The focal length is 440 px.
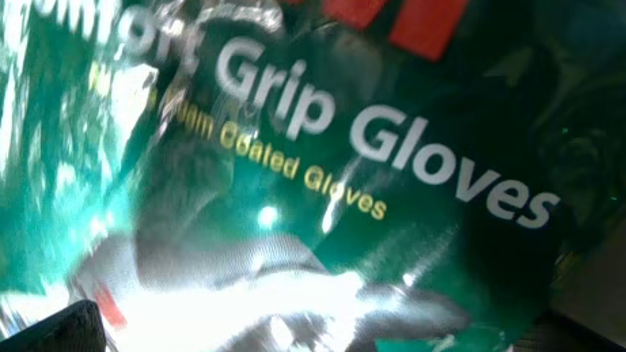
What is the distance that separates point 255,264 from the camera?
0.321ft

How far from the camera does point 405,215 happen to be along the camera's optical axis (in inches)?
3.33

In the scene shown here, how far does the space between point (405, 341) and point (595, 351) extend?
34 mm

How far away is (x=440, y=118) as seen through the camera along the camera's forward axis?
0.257 ft

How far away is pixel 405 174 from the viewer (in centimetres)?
8.3

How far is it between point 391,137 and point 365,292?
3.2cm

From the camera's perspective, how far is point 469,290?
86mm

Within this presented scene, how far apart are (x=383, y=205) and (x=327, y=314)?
0.092 ft

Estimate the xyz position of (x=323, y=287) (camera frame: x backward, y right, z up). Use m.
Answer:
(-0.094, 0.002, -0.023)

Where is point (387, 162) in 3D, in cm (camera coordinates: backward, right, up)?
(-8.3, 1.4, 0.3)

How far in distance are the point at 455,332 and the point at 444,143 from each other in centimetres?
3.9

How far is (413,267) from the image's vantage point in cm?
8.7

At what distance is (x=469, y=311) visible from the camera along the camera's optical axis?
0.088m

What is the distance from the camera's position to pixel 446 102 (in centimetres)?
7.8

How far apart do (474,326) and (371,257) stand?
0.025 meters

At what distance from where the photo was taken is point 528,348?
91mm

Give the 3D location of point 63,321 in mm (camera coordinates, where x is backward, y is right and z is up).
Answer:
(-84, -49, -28)
